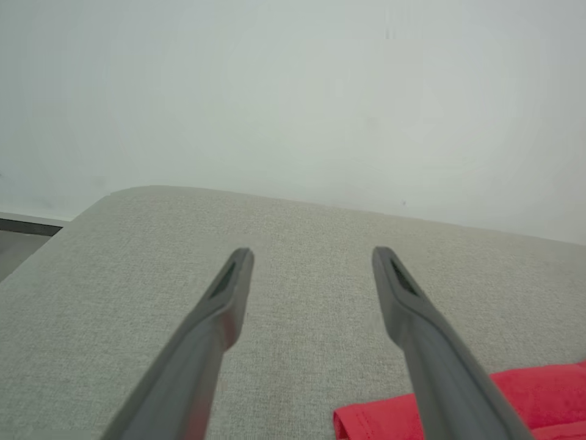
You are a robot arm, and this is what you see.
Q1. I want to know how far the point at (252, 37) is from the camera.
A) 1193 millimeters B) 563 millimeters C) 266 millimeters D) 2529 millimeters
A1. B

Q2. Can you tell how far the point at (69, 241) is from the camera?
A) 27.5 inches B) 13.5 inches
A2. B

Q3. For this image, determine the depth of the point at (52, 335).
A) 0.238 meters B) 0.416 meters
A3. A

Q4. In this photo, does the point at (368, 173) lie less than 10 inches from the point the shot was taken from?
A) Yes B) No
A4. B

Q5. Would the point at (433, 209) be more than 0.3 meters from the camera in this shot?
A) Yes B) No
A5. A

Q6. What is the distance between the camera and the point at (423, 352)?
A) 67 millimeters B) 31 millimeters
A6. A

